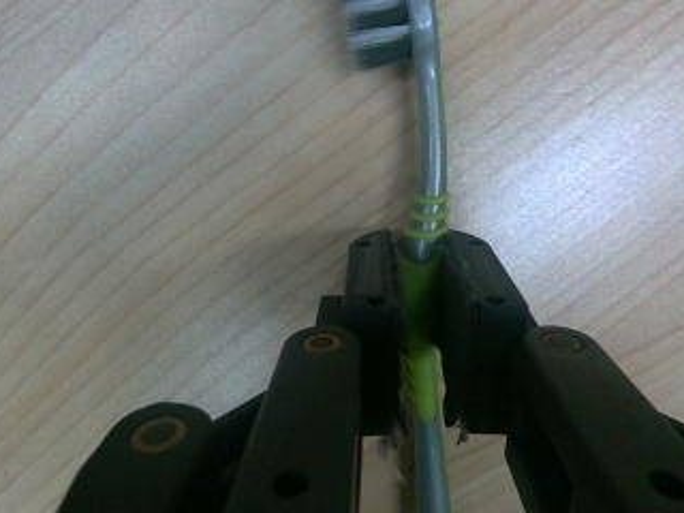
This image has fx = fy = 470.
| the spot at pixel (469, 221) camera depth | 10.5 cm |
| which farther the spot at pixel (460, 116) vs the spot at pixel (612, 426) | the spot at pixel (460, 116) |
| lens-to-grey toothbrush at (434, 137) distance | 9.2 cm |
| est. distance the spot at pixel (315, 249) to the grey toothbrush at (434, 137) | 3.7 cm |
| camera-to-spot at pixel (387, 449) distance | 10.4 cm |
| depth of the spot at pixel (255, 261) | 10.9 cm |
